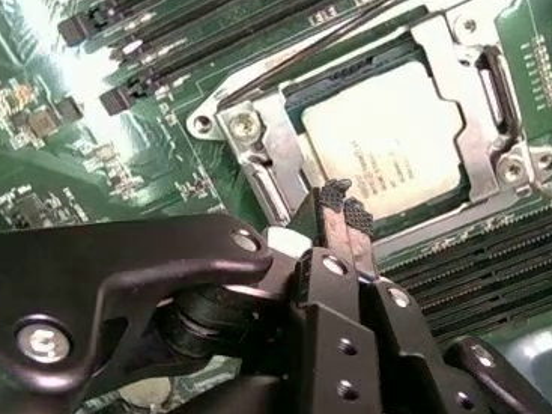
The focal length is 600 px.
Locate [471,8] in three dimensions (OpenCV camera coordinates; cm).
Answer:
(5.5, -5.5, 16.9)

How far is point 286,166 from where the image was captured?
18.4cm

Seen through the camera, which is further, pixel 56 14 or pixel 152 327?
pixel 56 14

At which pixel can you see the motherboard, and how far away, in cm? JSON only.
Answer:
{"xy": [35, 5], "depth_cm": 17.4}

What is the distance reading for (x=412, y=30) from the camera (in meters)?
0.17

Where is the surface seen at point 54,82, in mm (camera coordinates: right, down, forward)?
(-66, -37, 182)

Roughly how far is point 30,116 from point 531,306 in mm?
179

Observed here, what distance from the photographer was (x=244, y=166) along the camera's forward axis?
7.31 inches

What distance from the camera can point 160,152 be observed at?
190 millimetres

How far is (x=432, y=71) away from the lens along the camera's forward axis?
6.79 inches

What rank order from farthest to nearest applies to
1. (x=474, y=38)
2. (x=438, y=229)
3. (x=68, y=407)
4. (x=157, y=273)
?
(x=438, y=229), (x=474, y=38), (x=157, y=273), (x=68, y=407)

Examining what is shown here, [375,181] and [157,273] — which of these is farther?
[375,181]

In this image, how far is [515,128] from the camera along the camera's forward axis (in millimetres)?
181

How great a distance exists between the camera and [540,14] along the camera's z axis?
173mm

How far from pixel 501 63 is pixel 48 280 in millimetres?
141

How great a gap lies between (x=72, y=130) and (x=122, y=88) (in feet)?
0.07

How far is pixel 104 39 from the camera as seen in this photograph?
17.0cm
